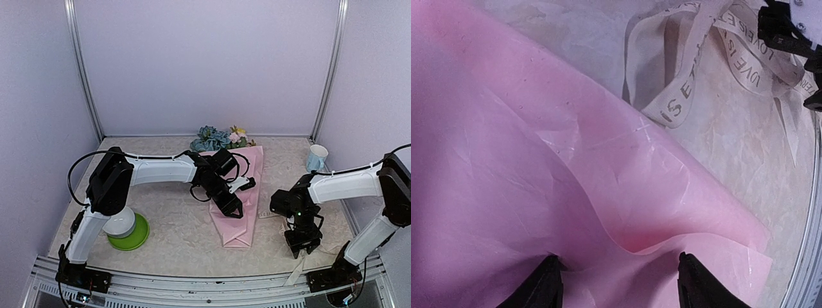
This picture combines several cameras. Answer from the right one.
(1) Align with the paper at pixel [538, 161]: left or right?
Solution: left
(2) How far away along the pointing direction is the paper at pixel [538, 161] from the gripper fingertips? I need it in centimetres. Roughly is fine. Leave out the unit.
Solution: 2
